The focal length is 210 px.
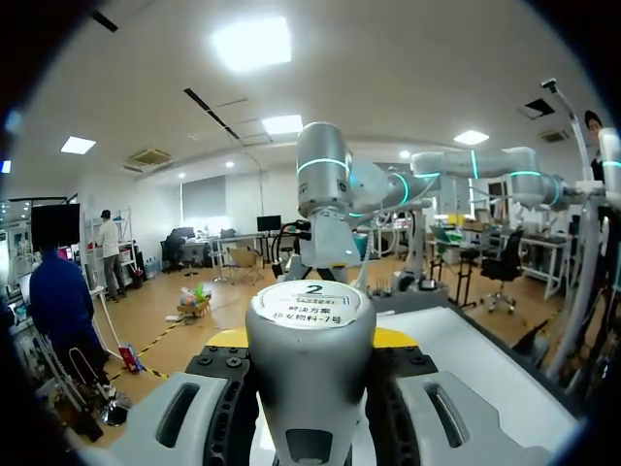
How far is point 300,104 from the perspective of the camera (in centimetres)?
231.5

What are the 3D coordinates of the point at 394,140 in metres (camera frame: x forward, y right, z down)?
(3.599, 1.599, -2.037)

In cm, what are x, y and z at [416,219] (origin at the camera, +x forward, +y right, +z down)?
(210.9, 113.7, -23.3)

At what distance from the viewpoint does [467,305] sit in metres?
1.821

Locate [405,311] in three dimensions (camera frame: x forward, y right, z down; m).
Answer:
(0.625, 0.305, 0.241)

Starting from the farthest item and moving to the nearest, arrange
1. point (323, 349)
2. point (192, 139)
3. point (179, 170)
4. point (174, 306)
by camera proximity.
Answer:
point (179, 170) → point (192, 139) → point (174, 306) → point (323, 349)

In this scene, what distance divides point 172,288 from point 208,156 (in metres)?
2.720

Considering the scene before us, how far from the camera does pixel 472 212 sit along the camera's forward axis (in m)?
3.757

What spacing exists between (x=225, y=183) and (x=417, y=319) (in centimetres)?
525.2

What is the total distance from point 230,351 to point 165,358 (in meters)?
2.042

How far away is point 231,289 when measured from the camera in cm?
321.9

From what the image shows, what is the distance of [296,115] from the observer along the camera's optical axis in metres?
2.612

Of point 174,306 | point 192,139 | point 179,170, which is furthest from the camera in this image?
point 179,170

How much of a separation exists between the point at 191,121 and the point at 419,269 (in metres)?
3.559

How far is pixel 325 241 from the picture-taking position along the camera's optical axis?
0.300m

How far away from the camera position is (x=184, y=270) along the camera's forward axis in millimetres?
4457

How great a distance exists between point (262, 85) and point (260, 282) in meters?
3.135

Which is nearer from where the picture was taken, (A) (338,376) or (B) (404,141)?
(A) (338,376)

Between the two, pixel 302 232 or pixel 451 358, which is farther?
pixel 451 358

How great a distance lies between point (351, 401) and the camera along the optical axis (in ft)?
0.215

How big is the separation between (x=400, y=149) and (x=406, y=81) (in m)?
2.355

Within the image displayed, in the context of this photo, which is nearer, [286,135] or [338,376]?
[338,376]

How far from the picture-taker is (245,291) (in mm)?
3141
